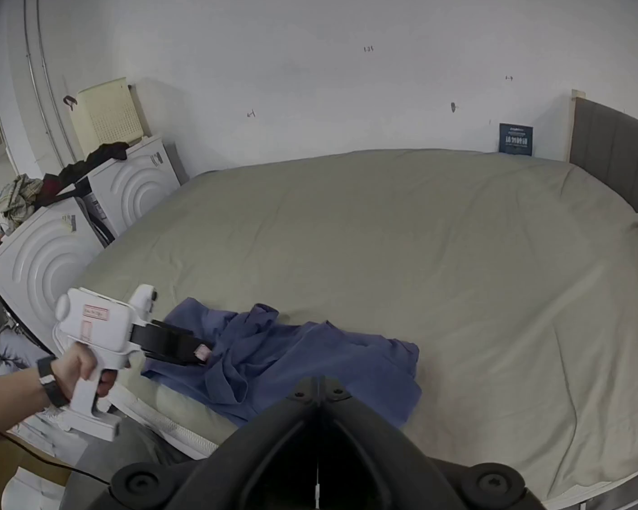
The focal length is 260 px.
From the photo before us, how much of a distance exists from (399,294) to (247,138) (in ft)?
4.104

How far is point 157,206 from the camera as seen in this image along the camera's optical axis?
1109 millimetres

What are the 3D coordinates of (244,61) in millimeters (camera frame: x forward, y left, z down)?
(1017, 364, -970)

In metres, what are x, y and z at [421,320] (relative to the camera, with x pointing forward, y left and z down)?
(0.354, -0.153, 0.095)

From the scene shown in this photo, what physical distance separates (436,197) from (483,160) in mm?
407

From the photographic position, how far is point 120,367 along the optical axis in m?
0.253

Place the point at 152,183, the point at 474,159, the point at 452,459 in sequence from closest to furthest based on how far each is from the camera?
the point at 452,459, the point at 474,159, the point at 152,183

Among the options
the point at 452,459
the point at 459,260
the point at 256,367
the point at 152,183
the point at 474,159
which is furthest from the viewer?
the point at 152,183

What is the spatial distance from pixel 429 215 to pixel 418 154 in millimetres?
507

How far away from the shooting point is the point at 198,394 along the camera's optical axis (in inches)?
11.49

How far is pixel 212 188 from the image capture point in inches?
42.22

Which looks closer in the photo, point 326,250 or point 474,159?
point 326,250

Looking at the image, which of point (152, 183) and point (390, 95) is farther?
point (152, 183)

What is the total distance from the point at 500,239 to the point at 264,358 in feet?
1.636

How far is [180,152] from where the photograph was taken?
1.462 metres

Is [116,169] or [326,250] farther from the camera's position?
[116,169]

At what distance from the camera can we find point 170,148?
4.785ft

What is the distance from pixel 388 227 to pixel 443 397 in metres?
0.376

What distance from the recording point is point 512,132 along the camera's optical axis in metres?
0.866

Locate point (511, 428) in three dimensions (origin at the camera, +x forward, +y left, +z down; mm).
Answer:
(196, -227, 198)

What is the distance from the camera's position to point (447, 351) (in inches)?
11.98

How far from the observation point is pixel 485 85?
796 millimetres

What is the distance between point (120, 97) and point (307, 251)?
5.472 feet
